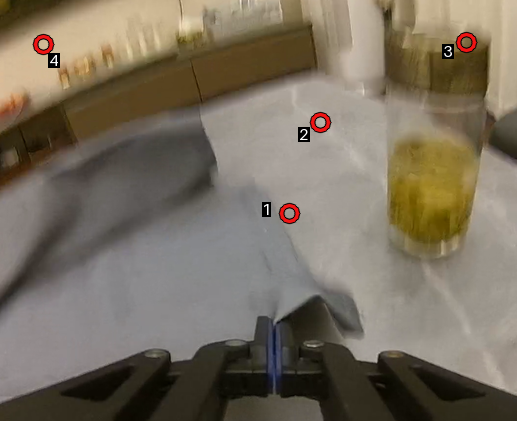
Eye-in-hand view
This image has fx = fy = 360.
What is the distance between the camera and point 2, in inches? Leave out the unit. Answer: 20.3
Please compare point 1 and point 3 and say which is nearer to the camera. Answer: point 3
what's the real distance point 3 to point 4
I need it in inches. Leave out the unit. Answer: 81.1
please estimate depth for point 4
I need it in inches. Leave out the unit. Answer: 62.4
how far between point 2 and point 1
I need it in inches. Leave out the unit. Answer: 8.3
